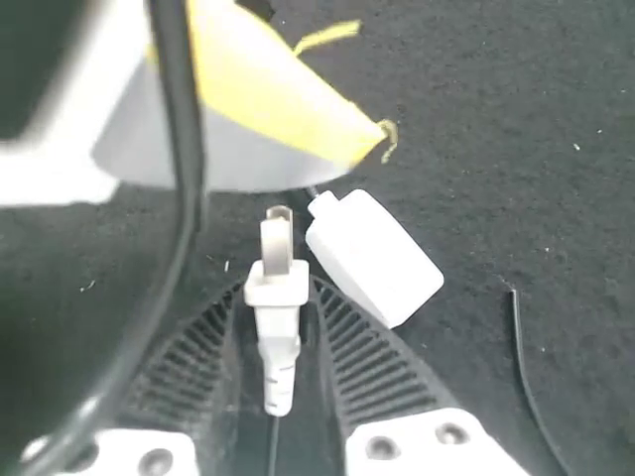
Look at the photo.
<question>Camera distance of point 377,329, in inches? A rough figure will do. Tell me briefly.</question>
<answer>Along the camera's viewing axis, point 377,329 is 4 inches out.</answer>
<question>Checking: how far is the white two-prong plug at pixel 274,315 from my camera right now, in inches? A rough figure will do. Tell me briefly.</question>
<answer>The white two-prong plug at pixel 274,315 has a depth from the camera of 4 inches.</answer>
<question>Tell me the distance from the viewpoint to the white outlet socket at pixel 373,259. Measure in inches. A rough figure will do. Tell me briefly.</question>
<answer>The white outlet socket at pixel 373,259 appears at a camera distance of 6 inches.</answer>
<question>If I'm looking through this camera, how far away is point 578,189, in inches? A rough figure will do. Tell me briefly.</question>
<answer>Measured from the camera, point 578,189 is 9 inches away.</answer>
